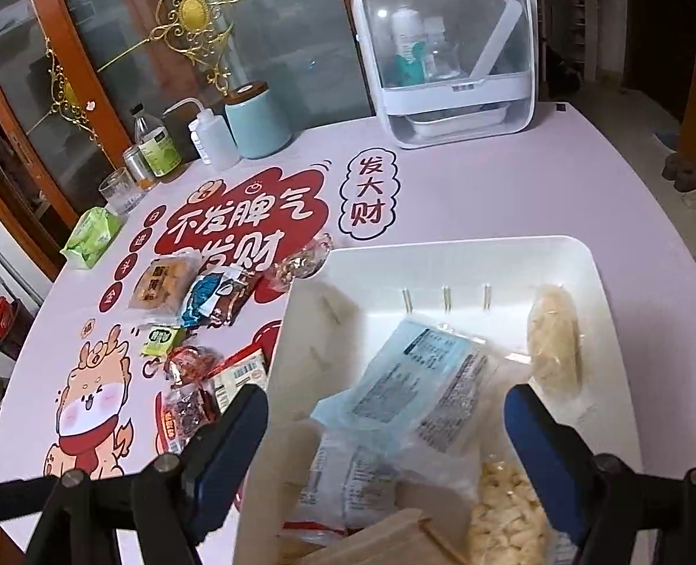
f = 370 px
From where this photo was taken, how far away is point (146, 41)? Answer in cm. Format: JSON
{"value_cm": 57.5}
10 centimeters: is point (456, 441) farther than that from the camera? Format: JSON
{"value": true}
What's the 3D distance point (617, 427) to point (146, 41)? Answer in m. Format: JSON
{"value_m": 0.971}
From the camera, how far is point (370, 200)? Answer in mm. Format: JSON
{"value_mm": 493}
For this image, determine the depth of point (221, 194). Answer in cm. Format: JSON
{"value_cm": 62.8}
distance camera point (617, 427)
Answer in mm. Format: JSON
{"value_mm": 172}
